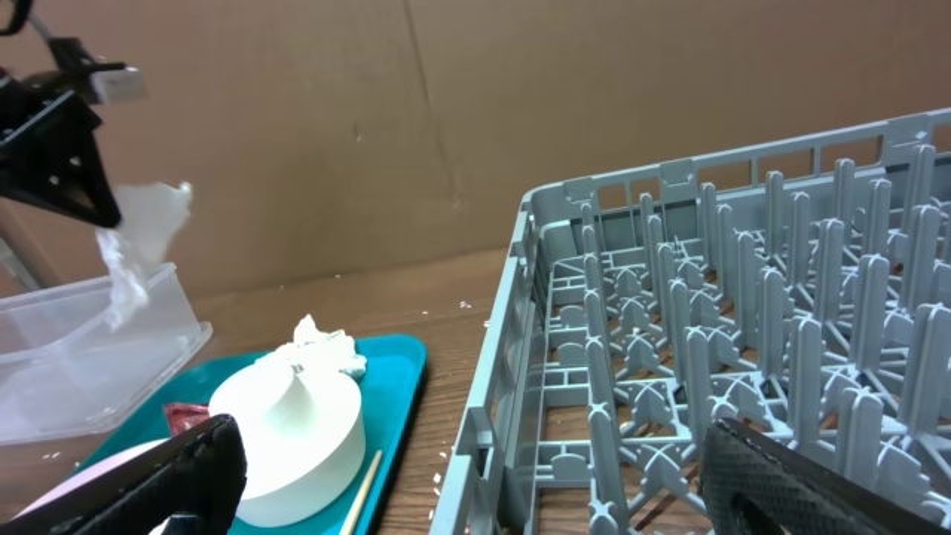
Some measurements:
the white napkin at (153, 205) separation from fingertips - 436 mm
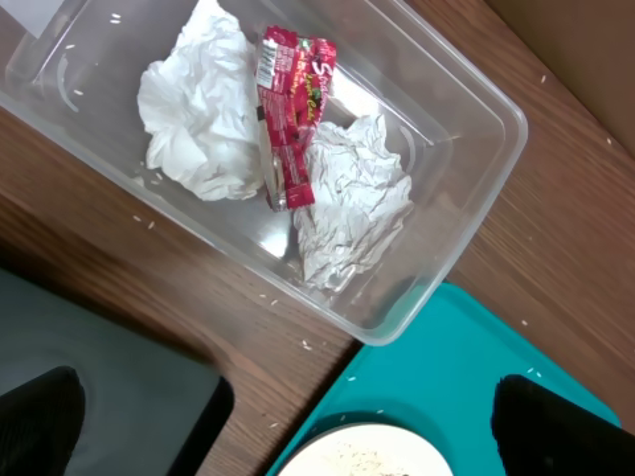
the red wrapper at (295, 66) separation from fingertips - 282 mm
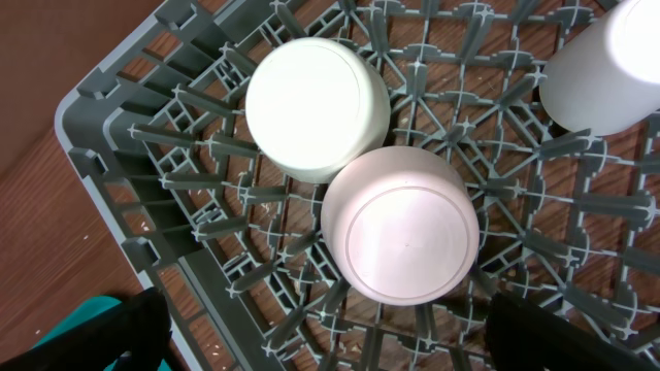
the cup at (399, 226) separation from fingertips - 131 mm
